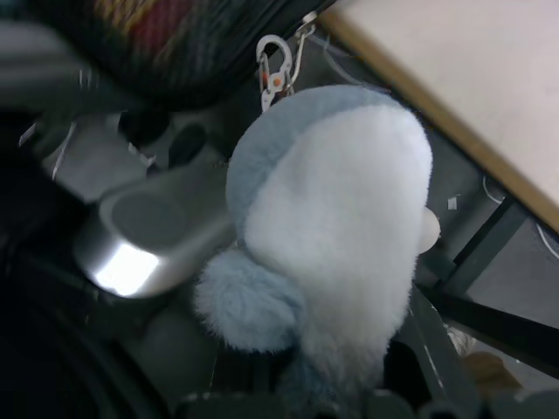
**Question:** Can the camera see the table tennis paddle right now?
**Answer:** no

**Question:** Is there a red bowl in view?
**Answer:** no

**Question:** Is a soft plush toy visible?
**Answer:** yes

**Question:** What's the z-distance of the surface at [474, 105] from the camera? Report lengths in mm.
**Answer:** about 212 mm

